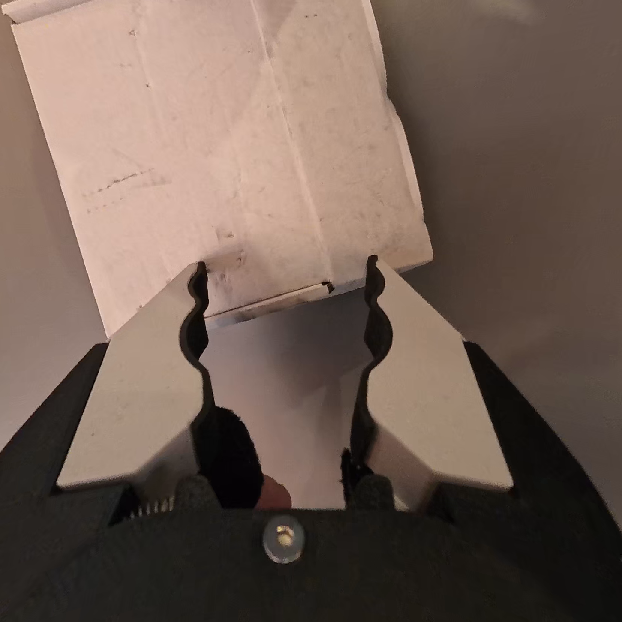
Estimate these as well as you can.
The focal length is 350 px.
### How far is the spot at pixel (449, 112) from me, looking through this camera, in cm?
19.3 cm

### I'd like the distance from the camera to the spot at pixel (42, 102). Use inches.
5.4 in

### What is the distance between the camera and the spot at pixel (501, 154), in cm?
19.5 cm

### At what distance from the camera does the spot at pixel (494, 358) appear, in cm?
20.6 cm

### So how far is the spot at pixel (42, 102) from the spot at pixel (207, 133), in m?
0.074 m

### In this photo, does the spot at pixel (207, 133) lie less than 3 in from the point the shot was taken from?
nope

